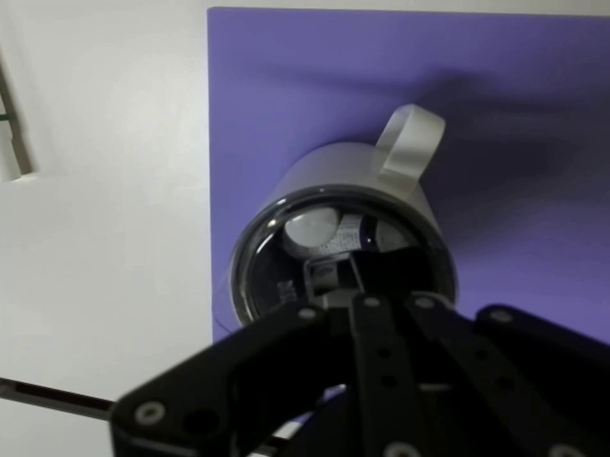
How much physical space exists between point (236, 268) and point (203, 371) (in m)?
0.083

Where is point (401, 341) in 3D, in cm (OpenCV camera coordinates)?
(2.1, 2.5, 10.3)

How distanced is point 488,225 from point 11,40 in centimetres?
28.4

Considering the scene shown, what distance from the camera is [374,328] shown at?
11.2cm

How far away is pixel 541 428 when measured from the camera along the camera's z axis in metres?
0.076

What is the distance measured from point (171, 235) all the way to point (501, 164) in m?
0.191

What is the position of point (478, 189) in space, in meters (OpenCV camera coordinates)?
(0.092, -0.021, 0.251)

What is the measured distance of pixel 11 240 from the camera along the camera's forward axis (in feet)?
0.990

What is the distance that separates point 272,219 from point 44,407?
0.295 metres

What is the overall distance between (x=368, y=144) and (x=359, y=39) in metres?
0.052

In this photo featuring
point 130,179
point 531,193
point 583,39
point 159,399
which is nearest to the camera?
point 159,399

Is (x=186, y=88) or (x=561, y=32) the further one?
(x=186, y=88)

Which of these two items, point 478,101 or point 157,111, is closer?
point 478,101

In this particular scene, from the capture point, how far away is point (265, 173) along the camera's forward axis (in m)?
0.262

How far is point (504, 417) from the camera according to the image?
0.079 metres

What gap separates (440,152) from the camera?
0.809 feet

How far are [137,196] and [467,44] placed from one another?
19.9 cm

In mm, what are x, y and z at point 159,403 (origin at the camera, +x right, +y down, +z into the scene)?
(-28, 33, 87)

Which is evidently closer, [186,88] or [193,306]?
[186,88]

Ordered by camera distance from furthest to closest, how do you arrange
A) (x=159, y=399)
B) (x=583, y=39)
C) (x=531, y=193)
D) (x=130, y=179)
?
(x=130, y=179), (x=531, y=193), (x=583, y=39), (x=159, y=399)

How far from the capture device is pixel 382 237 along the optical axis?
0.174m

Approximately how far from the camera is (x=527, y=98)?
23.3 cm

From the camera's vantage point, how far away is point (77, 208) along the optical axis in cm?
28.7
